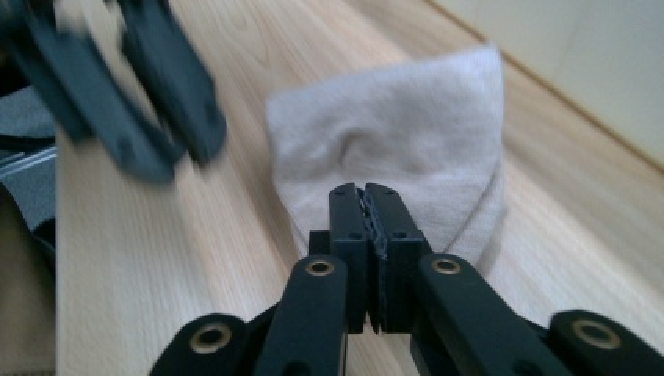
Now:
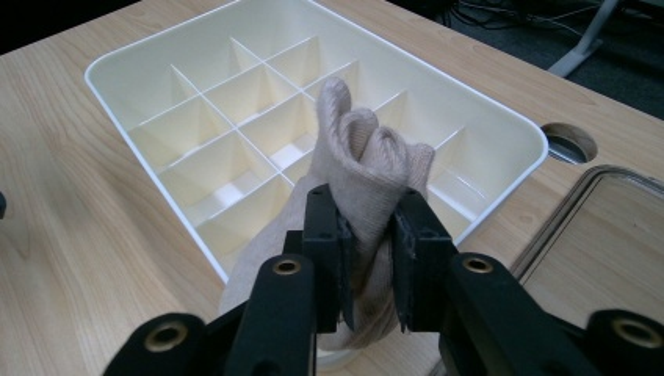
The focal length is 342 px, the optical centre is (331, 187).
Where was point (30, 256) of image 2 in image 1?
[270, 65]
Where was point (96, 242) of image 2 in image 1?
[349, 60]
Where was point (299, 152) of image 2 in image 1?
out of view
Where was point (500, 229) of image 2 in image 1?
out of view
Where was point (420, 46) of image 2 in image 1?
out of view
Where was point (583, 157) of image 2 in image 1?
out of view
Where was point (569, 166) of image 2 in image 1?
out of view
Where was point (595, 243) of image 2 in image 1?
out of view
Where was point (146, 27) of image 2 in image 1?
out of view
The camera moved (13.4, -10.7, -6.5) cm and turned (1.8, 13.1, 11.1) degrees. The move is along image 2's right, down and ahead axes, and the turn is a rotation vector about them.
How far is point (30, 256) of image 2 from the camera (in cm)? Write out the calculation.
Same point in image 1: (270, 65)
Lens distortion: small
Corrected for the turn = (270, 65) rotated by (-1.8, -13.1, -11.1) degrees = (162, 91)
Parallax in y = 91 − 256 = -165 px
Pixels from centre = 91 − 187 = -96 px
Depth = (focal length × move down − pixels from centre × move ahead) ÷ parallax = (342 × (-10.7) − (-96) × (-6.5)) ÷ (-165) = (-3659.4 − 624) ÷ (-165) = -4283.4 ÷ (-165) = 26.0 cm
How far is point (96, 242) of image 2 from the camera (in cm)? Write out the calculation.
Same point in image 1: (349, 60)
Lens distortion: small
Corrected for the turn = (349, 60) rotated by (-1.8, -13.1, -11.1) degrees = (247, 76)
Parallax in y = 76 − 242 = -166 px
Pixels from centre = 76 − 187 = -111 px
Depth = (focal length × move down − pixels from centre × move ahead) ÷ parallax = (342 × (-10.7) − (-111) × (-6.5)) ÷ (-166) = (-3659.4 − 721.5) ÷ (-166) = -4380.9 ÷ (-166) = 26.4 cm
